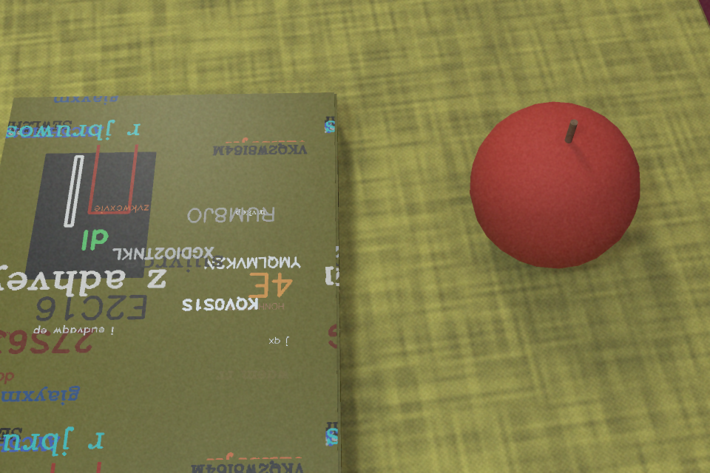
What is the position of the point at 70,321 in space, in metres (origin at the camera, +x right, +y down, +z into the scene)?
(-0.098, 0.029, 0.332)

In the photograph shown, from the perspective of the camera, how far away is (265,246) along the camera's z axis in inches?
13.64

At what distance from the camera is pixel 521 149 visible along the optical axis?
32.8cm

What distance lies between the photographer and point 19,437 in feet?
1.020

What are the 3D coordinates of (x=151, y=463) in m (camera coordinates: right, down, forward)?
(-0.065, 0.073, 0.306)

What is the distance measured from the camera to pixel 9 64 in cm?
41.6

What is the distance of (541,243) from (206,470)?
135 mm

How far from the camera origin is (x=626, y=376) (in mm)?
343

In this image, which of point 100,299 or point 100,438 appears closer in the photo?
point 100,438

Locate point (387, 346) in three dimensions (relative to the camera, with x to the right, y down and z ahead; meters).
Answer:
(0.012, 0.040, 0.349)

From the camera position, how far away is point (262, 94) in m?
0.381

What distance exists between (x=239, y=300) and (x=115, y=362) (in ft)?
0.153

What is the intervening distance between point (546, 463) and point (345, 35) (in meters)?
0.204

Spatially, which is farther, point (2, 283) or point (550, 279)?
point (550, 279)

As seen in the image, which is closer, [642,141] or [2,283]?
[2,283]

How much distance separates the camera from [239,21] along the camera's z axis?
42.8cm

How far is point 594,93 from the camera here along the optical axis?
40.7 centimetres

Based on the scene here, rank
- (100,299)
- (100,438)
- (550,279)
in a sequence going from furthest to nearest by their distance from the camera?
1. (550,279)
2. (100,299)
3. (100,438)

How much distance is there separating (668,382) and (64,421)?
0.683 feet

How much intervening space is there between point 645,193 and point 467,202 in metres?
0.071

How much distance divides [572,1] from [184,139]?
0.189 m

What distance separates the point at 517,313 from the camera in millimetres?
355

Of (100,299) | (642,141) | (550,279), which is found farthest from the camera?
(642,141)
